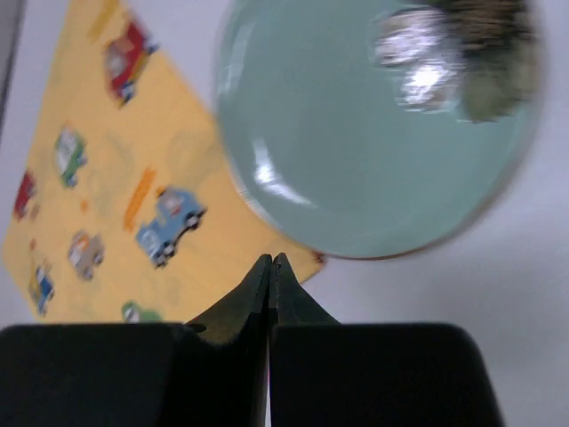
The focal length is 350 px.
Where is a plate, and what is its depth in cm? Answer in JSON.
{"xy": [373, 133], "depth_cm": 22.4}
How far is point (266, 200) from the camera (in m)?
0.281
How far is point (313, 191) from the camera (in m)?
0.257
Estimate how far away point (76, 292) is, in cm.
50.5
